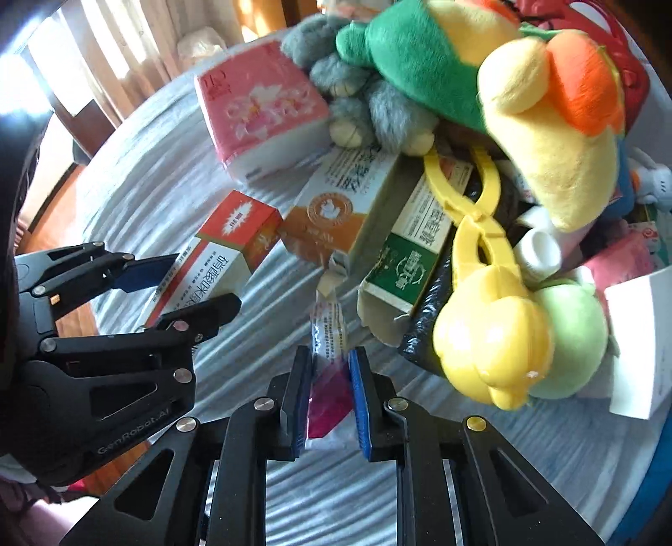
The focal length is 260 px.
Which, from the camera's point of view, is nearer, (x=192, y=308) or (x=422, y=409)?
(x=422, y=409)

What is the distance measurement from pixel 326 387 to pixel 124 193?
1.054 feet

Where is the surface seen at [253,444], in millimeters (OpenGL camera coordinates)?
(-20, -41, -56)

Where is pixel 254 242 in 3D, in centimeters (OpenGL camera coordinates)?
(-4.2, 2.5, -13.7)

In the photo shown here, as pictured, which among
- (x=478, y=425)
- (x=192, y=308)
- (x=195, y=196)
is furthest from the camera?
(x=195, y=196)

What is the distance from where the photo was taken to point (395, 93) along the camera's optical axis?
0.428 ft

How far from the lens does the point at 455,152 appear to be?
161 mm

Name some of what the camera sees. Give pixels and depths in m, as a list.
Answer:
- ointment tube [329, 357]: 0.113 m
- bench [138, 184]: 0.227 m

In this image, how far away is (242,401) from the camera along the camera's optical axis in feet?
0.45

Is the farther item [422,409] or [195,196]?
[195,196]

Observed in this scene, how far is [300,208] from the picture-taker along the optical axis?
0.15m

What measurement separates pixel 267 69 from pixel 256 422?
9.08 inches

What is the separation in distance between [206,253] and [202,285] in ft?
0.06

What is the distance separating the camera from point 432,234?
14.0 cm

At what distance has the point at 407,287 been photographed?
0.438 feet

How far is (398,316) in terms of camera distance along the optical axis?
0.440ft

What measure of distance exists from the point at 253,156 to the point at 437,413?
20.5 centimetres

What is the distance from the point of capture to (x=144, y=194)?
218 mm
